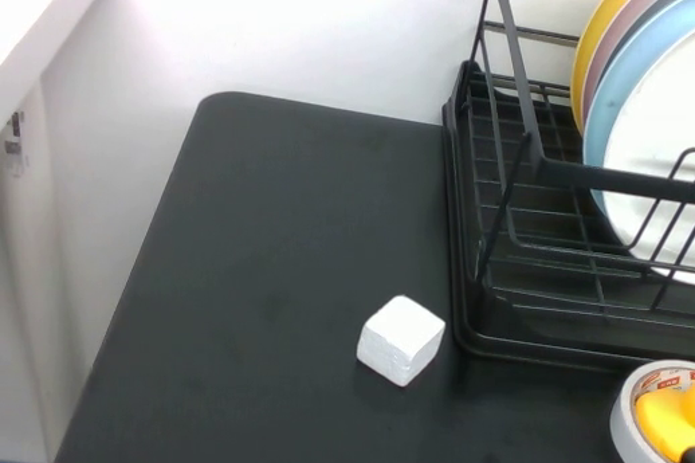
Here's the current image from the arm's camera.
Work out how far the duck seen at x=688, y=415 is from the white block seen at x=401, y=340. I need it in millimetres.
Best guess: 162 millimeters.

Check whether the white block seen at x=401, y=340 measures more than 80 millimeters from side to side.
no

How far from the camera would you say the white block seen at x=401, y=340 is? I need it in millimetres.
That's 447 millimeters.

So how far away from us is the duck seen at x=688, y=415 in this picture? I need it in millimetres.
444 millimeters.

